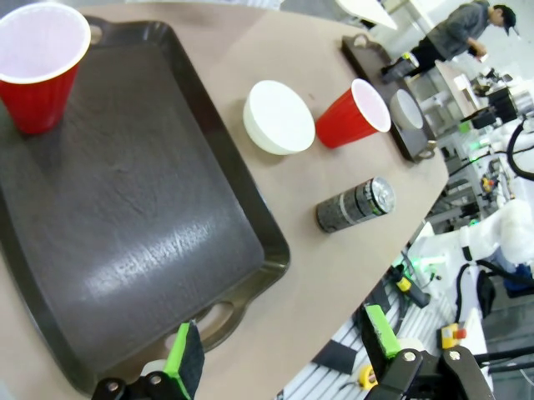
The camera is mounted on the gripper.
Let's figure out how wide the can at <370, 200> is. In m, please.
That'd be about 0.05 m.
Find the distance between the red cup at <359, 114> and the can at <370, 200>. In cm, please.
I get 15 cm.
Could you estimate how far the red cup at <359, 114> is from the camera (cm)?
Around 43 cm.
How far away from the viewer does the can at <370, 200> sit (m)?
Its depth is about 0.37 m.
